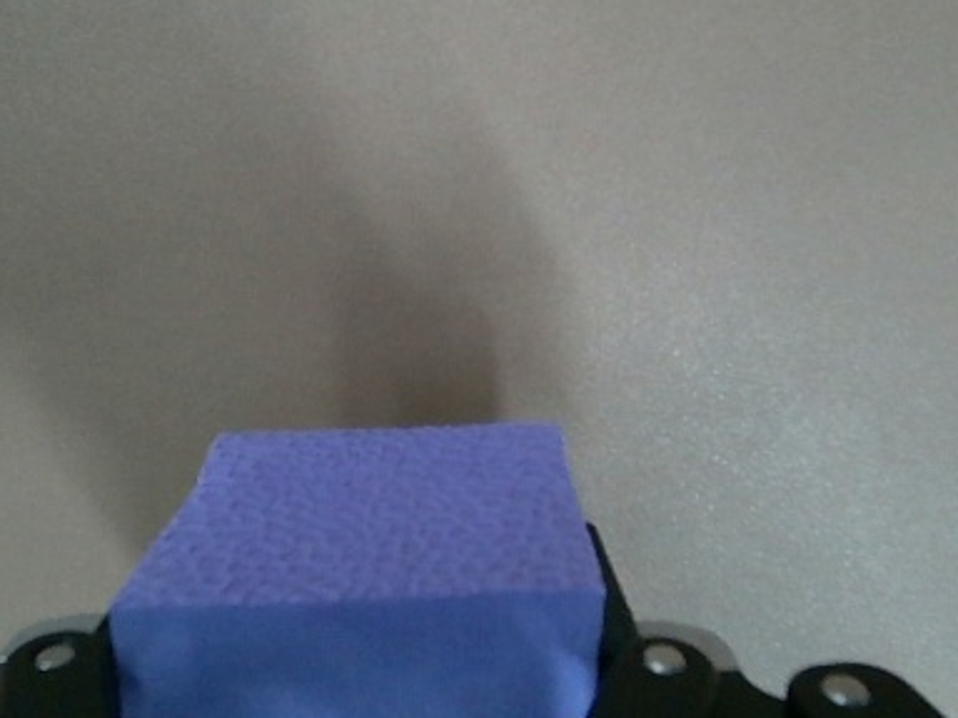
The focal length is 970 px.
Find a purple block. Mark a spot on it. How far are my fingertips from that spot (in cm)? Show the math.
Where the fingertips would meet: pixel (383, 603), depth: about 16.4 cm
Purple block: pixel (355, 631), depth: about 11.3 cm
Forward = object depth - fingertip depth = 11.3 - 16.4 = -5.1 cm
Right of the fingertips: about 0.0 cm
Down from the fingertips: about -1.6 cm
Straight-line distance = sqrt(forward^2 + right^2 + down^2) = sqrt((-5.1)^2 + 0.0^2 + (-1.6)^2) = 5.3 cm
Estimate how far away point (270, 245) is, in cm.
18.5
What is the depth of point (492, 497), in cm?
14.0
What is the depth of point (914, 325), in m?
0.19
